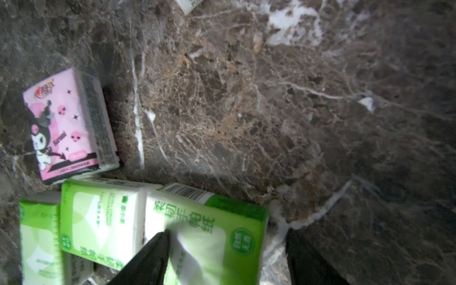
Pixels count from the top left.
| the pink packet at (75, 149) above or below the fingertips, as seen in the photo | Above. |
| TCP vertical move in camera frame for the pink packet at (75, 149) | Up. |
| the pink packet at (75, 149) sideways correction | Left 11.0 cm. |
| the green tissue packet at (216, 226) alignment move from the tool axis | Left 0.6 cm; up 1.4 cm. |
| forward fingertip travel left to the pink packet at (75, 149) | 3.9 cm. |
